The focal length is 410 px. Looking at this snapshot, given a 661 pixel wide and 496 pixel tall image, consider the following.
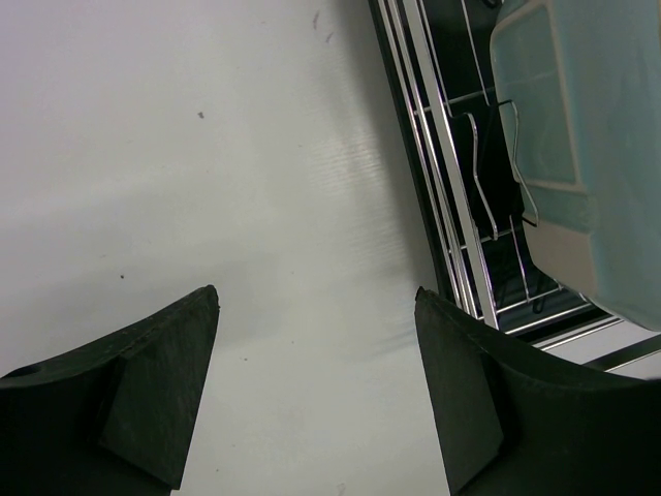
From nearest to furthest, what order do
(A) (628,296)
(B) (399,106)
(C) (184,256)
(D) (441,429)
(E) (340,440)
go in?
(D) (441,429), (A) (628,296), (B) (399,106), (C) (184,256), (E) (340,440)

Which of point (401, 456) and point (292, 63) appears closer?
point (292, 63)

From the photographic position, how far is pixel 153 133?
0.32 m

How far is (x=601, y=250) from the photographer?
21.0cm

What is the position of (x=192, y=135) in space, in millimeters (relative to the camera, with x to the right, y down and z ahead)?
(-115, -91, 326)

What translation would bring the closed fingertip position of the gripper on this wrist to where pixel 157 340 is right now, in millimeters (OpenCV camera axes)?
(-37, 4, -50)

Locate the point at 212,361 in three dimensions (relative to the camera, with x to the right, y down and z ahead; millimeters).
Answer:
(-108, 100, 357)

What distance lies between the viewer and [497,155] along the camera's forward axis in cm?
30.3

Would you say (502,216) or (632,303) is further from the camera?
(502,216)

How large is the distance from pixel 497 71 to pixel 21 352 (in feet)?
1.39

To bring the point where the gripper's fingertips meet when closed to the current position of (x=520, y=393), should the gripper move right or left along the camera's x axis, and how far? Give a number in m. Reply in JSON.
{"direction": "right", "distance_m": 0.038}

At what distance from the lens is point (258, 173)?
0.34 meters

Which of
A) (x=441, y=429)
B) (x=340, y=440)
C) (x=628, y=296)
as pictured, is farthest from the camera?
(x=340, y=440)

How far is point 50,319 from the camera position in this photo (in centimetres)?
33.2

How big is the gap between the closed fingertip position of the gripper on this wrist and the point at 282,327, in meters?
0.22

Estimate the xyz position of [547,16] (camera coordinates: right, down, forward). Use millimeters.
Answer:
(103, -113, 194)

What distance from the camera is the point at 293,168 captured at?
0.34m

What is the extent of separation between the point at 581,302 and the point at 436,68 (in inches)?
9.18

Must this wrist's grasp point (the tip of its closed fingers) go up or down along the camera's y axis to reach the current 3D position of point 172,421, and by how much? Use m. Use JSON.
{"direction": "down", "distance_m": 0.028}

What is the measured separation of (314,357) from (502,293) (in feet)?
0.57

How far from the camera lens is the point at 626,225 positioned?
0.649 feet

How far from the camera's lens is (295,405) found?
0.38 m

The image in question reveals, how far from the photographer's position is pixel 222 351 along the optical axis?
35.7 centimetres

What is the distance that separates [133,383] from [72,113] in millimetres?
306

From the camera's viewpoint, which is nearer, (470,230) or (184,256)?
(470,230)

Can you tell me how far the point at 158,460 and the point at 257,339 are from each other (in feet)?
0.86

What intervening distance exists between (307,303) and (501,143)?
20.5 cm
